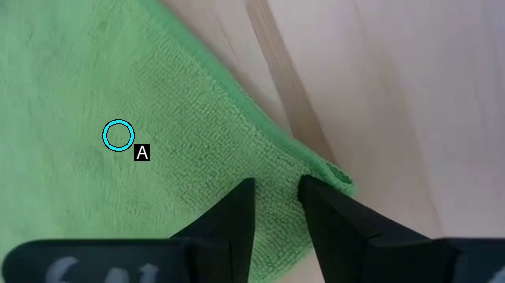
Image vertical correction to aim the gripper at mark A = up
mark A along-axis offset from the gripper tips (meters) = 0.025
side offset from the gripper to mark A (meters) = left: 0.078
